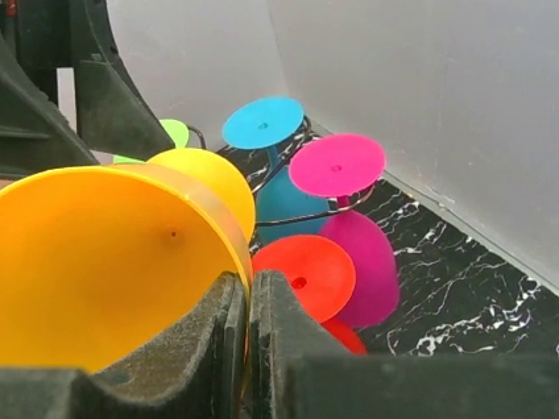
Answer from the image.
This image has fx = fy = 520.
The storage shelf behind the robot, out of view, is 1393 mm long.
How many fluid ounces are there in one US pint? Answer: There are 16 US fluid ounces in one US pint.
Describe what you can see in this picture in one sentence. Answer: Colorful plastic goblets hang on a metal rack above a black marble-patterned surface beside a pale grey wall, with a large yellow-orange piece close to the camera and dark gripper parts at the edges.
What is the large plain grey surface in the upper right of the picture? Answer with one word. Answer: Wall
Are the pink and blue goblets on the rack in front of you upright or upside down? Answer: Upside down
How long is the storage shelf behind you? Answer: 1393 mm
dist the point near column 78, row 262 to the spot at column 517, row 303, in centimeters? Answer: 63.1
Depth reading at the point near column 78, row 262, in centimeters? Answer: 16.5
